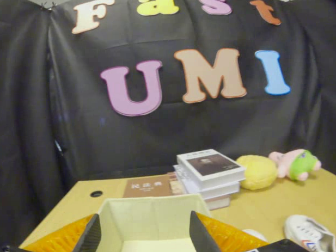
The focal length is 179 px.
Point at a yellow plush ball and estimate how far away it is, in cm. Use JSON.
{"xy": [257, 172], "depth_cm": 53.0}
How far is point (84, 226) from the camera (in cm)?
11.6
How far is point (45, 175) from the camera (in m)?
0.81
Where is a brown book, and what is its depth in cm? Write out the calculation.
Position in the image: (148, 186)
Endpoints: (124, 189), (170, 184)
Size in the image = sqrt((170 - 124)^2 + (189 - 184)^2) = 46 px
Physical size ≈ 18.1 cm
Depth = focal length * physical size / size in the image = 179 * 18.1 / 46 = 70.4 cm
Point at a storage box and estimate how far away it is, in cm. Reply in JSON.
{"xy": [147, 249], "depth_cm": 34.6}
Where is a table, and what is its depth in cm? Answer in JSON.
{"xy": [283, 206], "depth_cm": 41.5}
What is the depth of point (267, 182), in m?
0.52
